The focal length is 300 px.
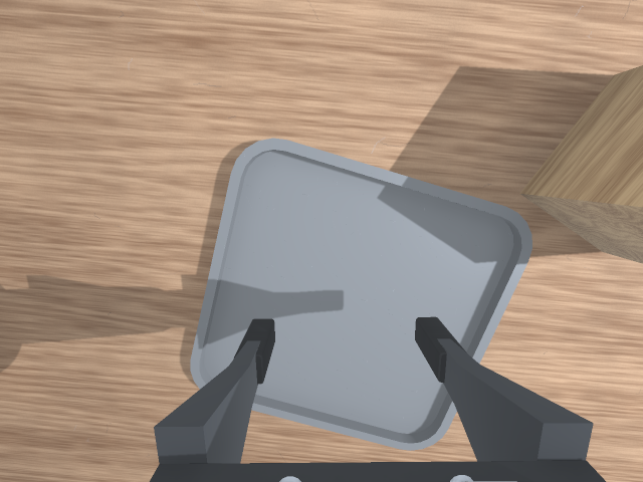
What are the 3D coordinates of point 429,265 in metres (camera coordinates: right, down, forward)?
(0.064, 0.015, 0.175)

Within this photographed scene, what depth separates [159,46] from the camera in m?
0.155

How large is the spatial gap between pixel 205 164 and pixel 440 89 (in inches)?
5.30

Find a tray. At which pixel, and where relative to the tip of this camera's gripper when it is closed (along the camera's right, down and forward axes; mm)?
(354,288), offset (9, -13, 40)

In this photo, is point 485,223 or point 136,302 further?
point 136,302

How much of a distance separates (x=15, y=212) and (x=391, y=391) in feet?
0.847

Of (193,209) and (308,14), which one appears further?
(193,209)

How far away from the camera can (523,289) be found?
181 millimetres

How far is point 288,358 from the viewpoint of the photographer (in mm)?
192

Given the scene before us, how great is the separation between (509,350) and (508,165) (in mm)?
117

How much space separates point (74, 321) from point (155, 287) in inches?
2.42

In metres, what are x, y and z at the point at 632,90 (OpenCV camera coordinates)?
(0.143, -0.069, 0.136)

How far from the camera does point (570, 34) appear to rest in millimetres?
149

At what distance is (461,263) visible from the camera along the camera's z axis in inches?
6.88

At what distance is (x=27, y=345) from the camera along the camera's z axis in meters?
0.198

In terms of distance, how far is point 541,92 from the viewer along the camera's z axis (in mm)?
156

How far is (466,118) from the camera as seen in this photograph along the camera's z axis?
0.160m
